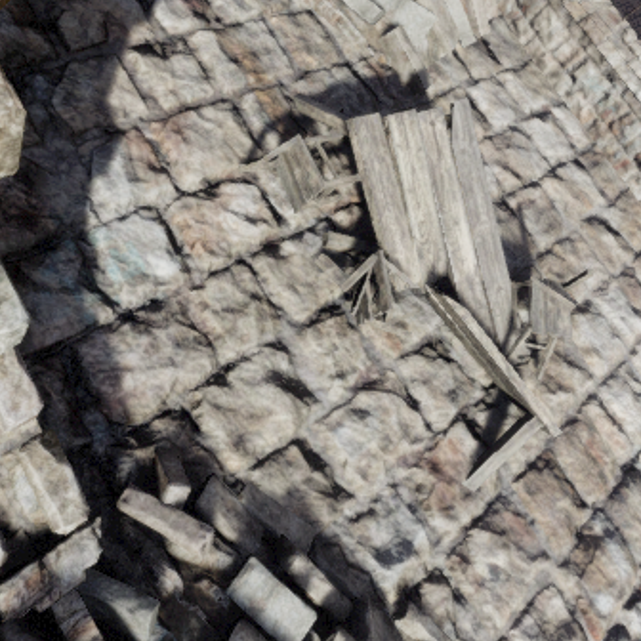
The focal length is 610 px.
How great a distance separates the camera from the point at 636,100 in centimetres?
899

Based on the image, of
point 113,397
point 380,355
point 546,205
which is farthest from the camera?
point 546,205

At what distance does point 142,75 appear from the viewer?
5.85m

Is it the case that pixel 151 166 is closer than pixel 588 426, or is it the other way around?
pixel 151 166

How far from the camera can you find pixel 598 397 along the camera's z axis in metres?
7.79

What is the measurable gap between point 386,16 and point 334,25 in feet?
2.49

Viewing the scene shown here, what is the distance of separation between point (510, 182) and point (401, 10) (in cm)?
270

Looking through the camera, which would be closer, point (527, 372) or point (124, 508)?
point (124, 508)

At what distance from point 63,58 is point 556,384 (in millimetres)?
6428

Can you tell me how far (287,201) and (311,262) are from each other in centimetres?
71

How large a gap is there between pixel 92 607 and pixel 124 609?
10.8 inches

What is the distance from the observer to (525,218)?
324 inches

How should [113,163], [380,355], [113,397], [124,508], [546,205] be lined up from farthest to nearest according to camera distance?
[546,205], [380,355], [113,163], [113,397], [124,508]

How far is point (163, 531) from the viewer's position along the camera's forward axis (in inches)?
179

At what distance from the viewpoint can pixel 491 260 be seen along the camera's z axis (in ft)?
22.9

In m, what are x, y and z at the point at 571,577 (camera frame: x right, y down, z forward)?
(2.43, 2.48, 6.73)

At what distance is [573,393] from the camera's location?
24.9 feet

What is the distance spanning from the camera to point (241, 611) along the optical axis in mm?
4660

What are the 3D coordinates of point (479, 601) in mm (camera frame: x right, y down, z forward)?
(1400, 2503, 6105)

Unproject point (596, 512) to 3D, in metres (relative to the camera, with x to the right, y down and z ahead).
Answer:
(2.89, 1.98, 7.18)

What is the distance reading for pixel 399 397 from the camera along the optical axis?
20.8ft

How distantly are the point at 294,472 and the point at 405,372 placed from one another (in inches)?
64.6

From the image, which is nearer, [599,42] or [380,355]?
[380,355]
